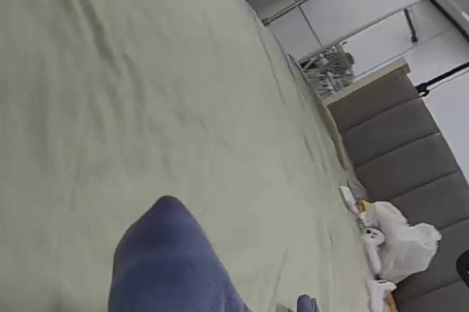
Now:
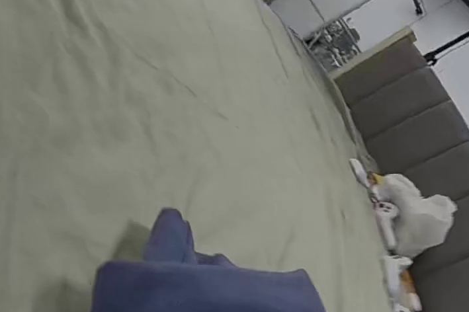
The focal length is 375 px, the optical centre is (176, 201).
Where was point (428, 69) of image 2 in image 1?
[420, 101]
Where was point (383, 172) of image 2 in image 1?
[371, 199]
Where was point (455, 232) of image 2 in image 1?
[438, 259]
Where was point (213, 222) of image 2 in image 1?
[219, 247]
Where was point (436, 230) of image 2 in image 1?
[420, 257]
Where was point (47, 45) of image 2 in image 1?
[84, 76]
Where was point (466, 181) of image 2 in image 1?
[451, 211]
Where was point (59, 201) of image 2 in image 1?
[98, 226]
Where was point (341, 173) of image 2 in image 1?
[332, 201]
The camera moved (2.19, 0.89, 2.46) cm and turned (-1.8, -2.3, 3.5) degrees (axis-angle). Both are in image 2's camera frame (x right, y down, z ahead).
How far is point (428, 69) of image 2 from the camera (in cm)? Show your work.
In image 1: (420, 101)
Lens distortion: too large to triangulate
Depth ≈ 103.9 cm
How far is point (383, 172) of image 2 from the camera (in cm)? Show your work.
In image 1: (371, 199)
Lens distortion: too large to triangulate
Depth ≈ 106.8 cm
